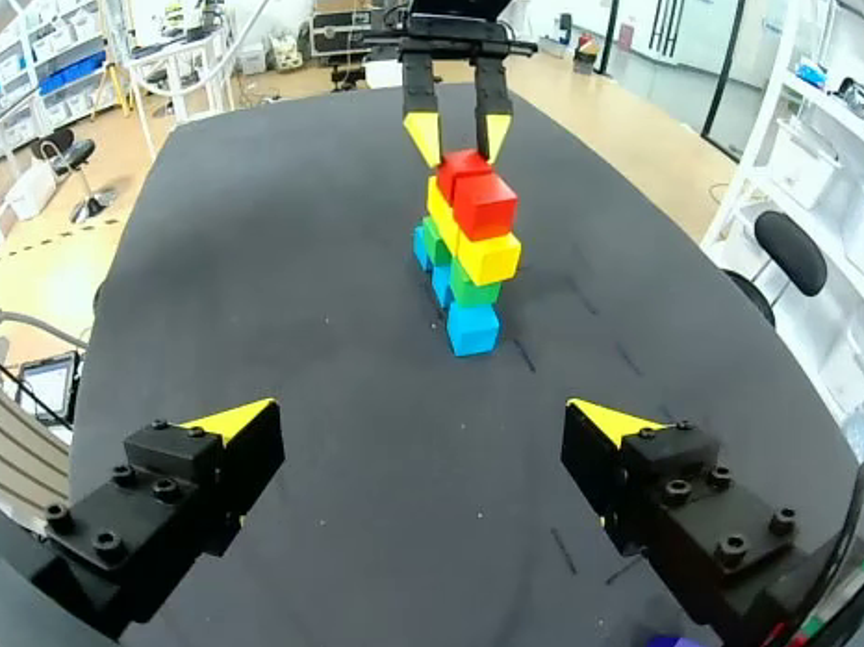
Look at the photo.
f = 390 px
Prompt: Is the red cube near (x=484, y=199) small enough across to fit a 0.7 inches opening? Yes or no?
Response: No.

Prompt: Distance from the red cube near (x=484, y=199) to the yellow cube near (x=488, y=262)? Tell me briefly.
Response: Estimated: 1.6 inches.

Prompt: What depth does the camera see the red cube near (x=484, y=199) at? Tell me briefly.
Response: Maybe 9.2 inches.

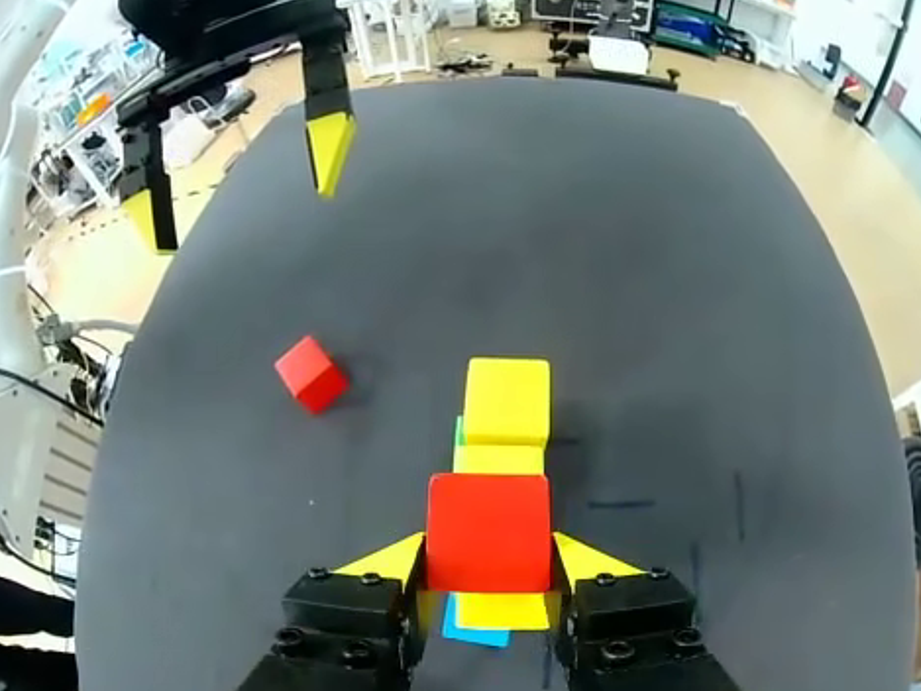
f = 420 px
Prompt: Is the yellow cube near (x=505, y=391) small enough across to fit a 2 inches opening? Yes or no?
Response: Yes.

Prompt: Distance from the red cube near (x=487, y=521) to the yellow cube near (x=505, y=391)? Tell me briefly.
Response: Estimated: 2.3 inches.

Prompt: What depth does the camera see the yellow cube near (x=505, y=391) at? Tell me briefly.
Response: Maybe 5.9 inches.

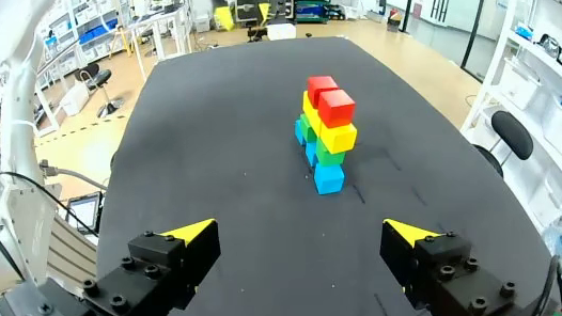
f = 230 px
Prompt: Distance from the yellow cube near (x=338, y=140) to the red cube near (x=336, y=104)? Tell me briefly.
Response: Estimated: 1.6 inches.

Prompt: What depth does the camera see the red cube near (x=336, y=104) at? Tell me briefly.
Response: Maybe 9.2 inches.

